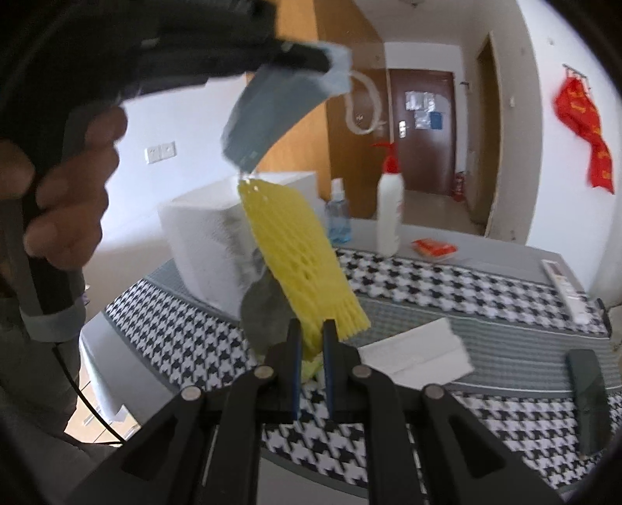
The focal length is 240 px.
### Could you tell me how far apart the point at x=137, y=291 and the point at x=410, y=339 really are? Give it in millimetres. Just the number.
490

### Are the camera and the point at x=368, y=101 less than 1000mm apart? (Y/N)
N

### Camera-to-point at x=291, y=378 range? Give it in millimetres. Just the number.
77

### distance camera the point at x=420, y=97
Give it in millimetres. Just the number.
2629

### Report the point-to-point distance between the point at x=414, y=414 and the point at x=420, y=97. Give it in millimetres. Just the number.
3950

